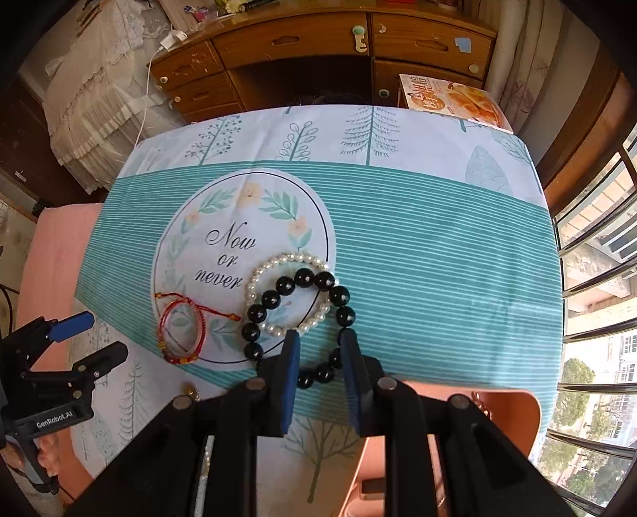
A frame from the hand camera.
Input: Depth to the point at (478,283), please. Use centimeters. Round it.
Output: about 17 cm
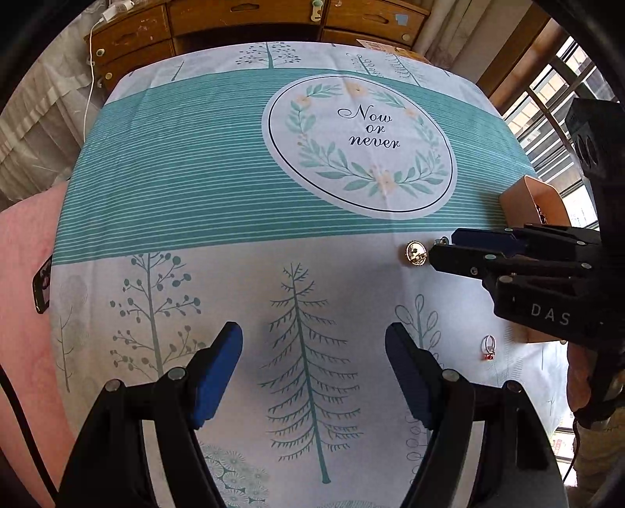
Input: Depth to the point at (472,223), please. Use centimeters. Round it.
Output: about 19 cm
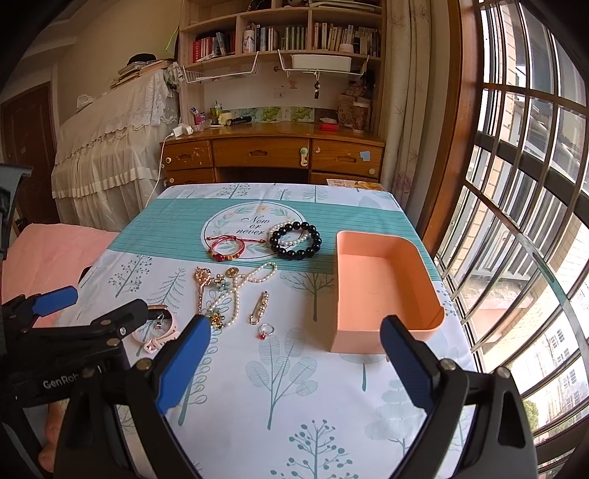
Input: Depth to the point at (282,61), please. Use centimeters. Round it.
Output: about 86 cm
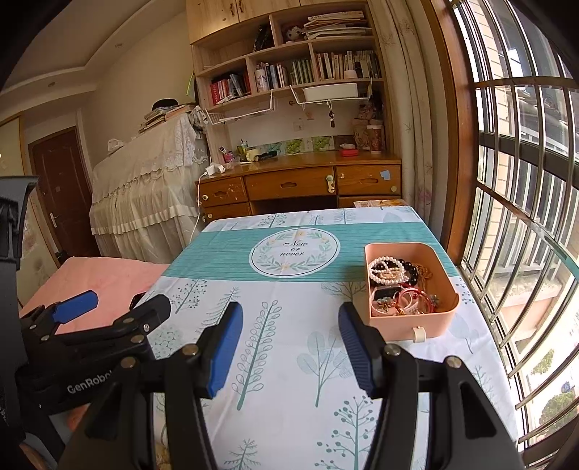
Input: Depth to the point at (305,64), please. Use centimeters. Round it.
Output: about 102 cm
